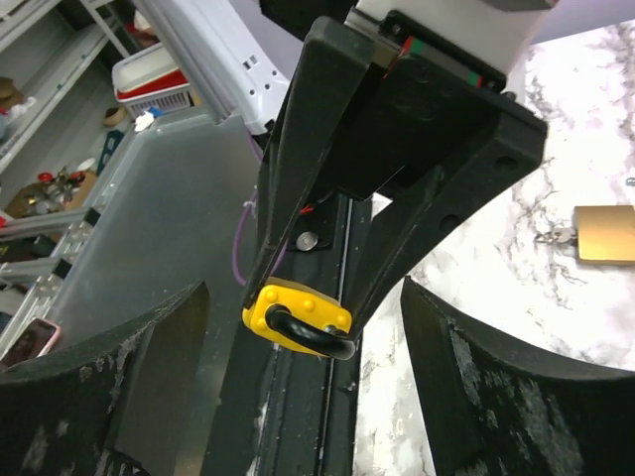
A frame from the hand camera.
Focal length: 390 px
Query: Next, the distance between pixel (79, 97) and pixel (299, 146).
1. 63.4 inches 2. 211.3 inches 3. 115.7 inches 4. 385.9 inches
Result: 3
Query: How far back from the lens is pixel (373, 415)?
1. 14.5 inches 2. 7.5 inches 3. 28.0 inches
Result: 1
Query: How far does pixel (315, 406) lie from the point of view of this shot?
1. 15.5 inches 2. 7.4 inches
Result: 1
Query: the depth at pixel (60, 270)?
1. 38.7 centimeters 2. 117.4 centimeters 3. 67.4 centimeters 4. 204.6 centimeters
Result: 3
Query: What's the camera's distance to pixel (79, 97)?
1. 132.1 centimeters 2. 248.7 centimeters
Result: 2
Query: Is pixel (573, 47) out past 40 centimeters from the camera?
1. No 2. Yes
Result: 2
